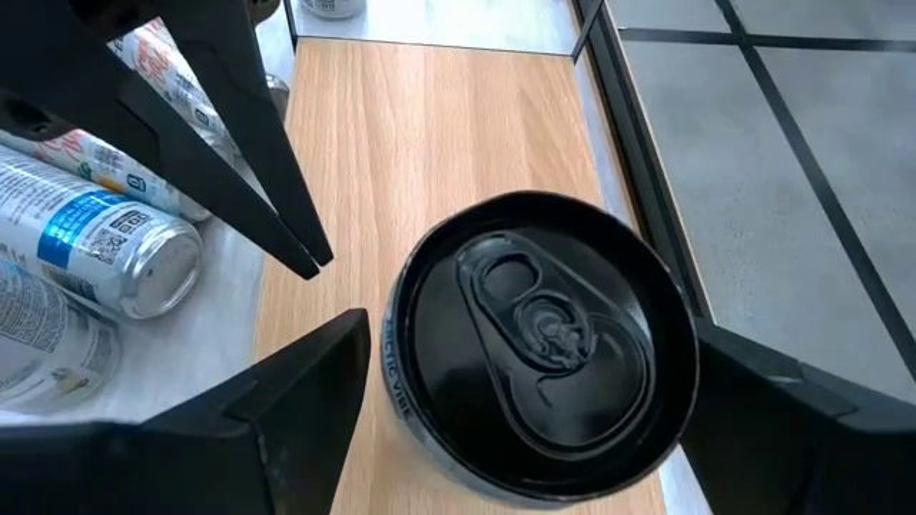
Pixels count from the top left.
[request] What direction, left or right, puts the gripper in line with the can at column 59, row 338?
[reply] To line up with the can at column 59, row 338, the gripper must shift left.
[request] Do you know how far the fingertips are from the light wooden board at column 431, row 128? I need it in millimetres. Roughly is fine.
[reply] Measured at the fingertips, my distance to the light wooden board at column 431, row 128 is 214 mm.
[request] Align with the canned beverage at column 96, row 242: left or right?
[reply] To line up with the canned beverage at column 96, row 242, the gripper must shift left.
[request] How far should the end effector advance along its axis to be level with the canned beverage at column 96, row 242? I need it in millimetres. Roughly is fine.
[reply] For the fingertips to be even with the canned beverage at column 96, row 242, the arm must advance 116 mm.
[request] How far does the TCP still need to travel forward to reach the level of the can at column 59, row 338? I need it in millimetres. Roughly is fine.
[reply] Moving straight along its axis, the tool tip reaches the level of the can at column 59, row 338 after 87 mm.
